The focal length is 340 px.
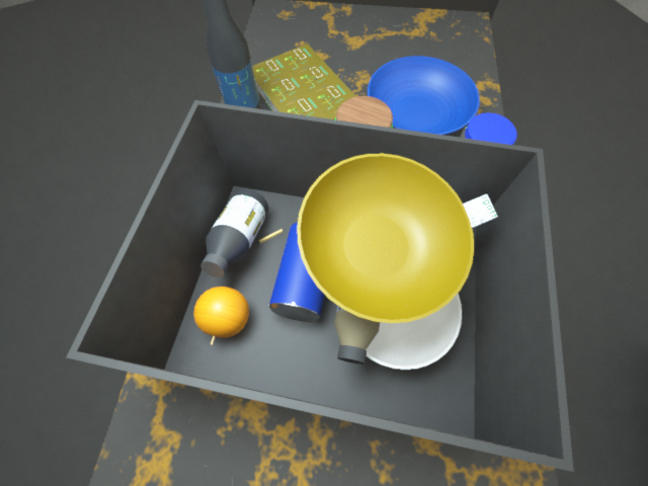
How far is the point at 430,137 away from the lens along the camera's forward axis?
37.7cm

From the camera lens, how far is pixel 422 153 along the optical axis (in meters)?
0.401

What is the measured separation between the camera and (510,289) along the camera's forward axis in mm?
371

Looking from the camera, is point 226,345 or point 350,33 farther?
point 350,33

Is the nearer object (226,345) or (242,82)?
(226,345)

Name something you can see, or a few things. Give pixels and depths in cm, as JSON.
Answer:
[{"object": "bottle", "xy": [234, 232], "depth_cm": 43.0}, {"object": "book", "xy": [301, 84], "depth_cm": 62.3}, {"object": "bowl", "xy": [425, 94], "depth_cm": 63.5}]

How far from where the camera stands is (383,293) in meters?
0.348

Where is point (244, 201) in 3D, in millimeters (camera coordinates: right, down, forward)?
(-110, -57, 468)

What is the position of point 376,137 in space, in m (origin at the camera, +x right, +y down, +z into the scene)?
(0.060, -0.123, 0.393)

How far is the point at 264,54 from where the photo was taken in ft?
2.286

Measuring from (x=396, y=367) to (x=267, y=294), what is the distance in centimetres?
19.8

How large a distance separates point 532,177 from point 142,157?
1749mm

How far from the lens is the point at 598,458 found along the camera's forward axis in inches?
43.66

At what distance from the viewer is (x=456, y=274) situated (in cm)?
33.0

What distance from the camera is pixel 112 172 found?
162.7 cm

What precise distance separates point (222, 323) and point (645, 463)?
58.86 inches

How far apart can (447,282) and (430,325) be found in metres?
0.130
